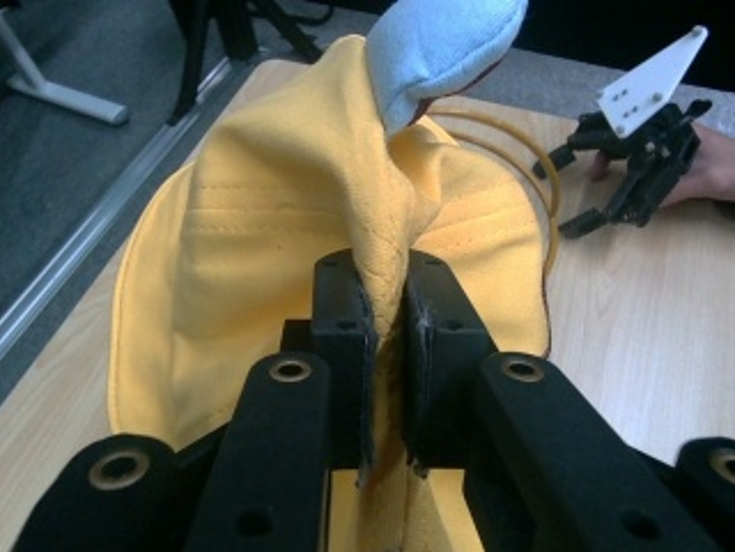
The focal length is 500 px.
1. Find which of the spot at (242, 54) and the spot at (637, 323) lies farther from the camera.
spot at (242, 54)
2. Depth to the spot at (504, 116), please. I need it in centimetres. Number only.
59.7
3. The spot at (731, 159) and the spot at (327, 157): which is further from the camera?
spot at (731, 159)
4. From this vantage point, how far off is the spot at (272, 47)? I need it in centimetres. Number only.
161.3
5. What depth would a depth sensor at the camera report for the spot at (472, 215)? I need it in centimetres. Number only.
14.5
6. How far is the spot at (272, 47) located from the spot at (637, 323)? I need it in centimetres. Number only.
150.4
